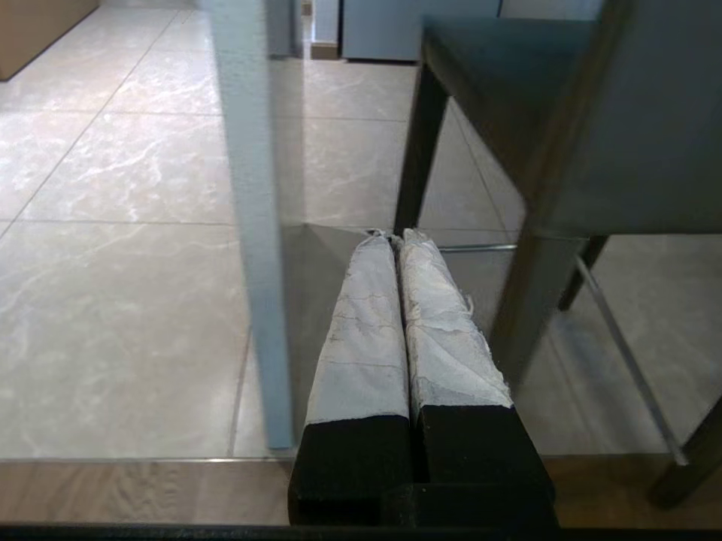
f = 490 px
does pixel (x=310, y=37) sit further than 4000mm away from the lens no
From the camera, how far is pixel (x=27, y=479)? approx. 724mm
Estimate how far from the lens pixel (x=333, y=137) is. approx. 1572mm
